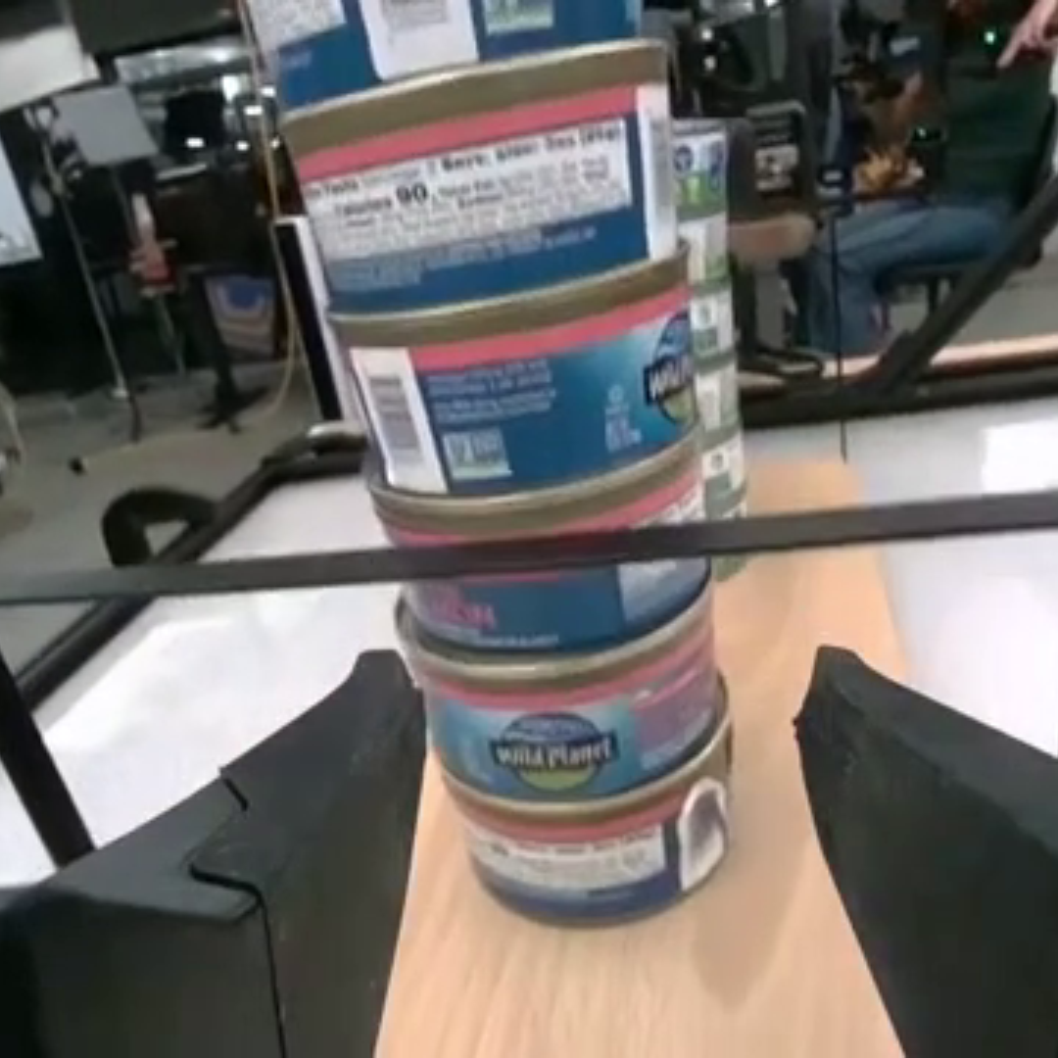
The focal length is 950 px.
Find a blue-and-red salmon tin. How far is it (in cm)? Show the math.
Position in the image: (489, 171)
Edges: (310, 214), (672, 148)
Size in pixels = √((672 - 310)² + (214 - 148)²) = 368 px
Real size ≈ 7.8 cm
Distance from the camera = focal length · real size / size in pixels = 950 · 7.8 / 368 = 20.1 cm
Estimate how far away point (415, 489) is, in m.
0.23
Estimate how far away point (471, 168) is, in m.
0.18
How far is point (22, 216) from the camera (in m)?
4.54
